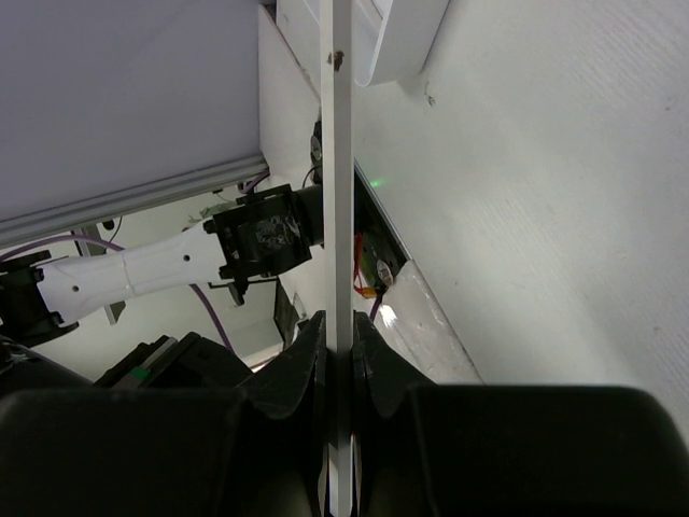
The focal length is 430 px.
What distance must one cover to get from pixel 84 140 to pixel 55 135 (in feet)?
0.118

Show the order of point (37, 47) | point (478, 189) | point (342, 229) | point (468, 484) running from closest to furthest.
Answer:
point (468, 484) < point (342, 229) < point (478, 189) < point (37, 47)

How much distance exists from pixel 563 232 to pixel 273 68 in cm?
46.0

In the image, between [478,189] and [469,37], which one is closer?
[469,37]

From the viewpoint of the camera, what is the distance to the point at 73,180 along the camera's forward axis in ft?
2.155

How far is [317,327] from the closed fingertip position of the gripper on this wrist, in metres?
0.032

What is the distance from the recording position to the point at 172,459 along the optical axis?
0.101 ft

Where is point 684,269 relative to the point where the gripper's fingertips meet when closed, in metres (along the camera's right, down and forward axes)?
(0.149, -0.015, 0.032)

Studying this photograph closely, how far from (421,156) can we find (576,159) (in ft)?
0.447

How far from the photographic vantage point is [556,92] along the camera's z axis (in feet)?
0.687

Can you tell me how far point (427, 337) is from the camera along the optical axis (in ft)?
1.372

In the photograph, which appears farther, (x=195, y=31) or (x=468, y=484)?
(x=195, y=31)

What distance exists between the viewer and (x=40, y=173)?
620 millimetres

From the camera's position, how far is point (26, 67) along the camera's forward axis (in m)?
0.479

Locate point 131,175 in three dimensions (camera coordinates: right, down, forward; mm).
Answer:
(-347, -136, 700)

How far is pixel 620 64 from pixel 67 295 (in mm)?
478

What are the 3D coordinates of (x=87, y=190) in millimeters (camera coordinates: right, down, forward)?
(-414, -109, 688)

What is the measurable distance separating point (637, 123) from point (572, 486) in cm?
20.1

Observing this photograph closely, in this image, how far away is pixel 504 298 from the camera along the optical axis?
11.70 inches

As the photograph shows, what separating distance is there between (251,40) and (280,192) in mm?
287

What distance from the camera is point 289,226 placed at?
40.5 centimetres

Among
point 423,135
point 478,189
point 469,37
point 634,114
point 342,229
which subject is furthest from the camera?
point 423,135

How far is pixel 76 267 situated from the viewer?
420 mm

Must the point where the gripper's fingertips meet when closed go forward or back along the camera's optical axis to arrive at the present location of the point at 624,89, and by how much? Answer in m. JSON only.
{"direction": "forward", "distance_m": 0.031}

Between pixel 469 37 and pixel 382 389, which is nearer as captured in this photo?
pixel 382 389

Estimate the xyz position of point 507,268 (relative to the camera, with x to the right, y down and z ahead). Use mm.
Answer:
(112, 8, 285)

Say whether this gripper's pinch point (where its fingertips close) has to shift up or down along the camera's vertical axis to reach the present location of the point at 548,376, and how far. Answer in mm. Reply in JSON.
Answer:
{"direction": "down", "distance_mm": 59}
